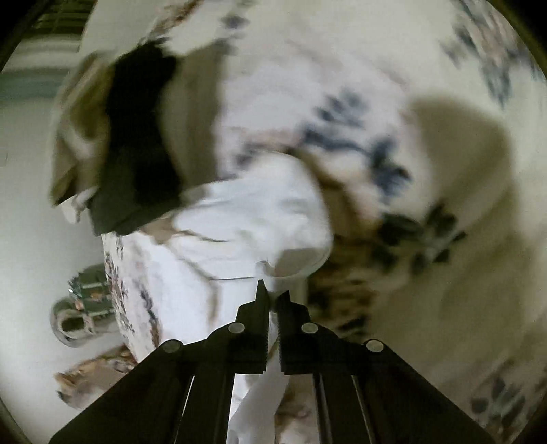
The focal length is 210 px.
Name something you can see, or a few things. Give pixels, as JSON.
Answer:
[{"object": "shoe", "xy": [79, 314]}, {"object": "dark garment", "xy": [136, 143]}]

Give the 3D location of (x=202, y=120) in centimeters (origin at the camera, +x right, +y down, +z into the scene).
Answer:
(-7.7, -13.1, 20.6)

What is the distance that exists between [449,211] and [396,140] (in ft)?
0.192

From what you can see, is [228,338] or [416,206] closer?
[228,338]

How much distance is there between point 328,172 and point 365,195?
32mm

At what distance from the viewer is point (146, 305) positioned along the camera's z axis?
0.394 m

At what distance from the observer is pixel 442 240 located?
0.106 m

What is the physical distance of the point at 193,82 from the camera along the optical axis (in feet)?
0.663

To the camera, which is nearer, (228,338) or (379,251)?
(228,338)

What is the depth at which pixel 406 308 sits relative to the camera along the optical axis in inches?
4.93

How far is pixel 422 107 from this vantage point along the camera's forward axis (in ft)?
0.312

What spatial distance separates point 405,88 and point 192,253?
0.849 ft

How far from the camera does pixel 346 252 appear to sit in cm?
14.7

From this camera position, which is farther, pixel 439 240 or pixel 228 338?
pixel 439 240

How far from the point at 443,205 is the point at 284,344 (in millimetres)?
124

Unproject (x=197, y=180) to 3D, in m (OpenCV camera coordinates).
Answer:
(-0.080, -0.060, 0.216)

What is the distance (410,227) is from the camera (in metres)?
0.117

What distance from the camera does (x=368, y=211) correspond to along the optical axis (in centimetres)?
13.3
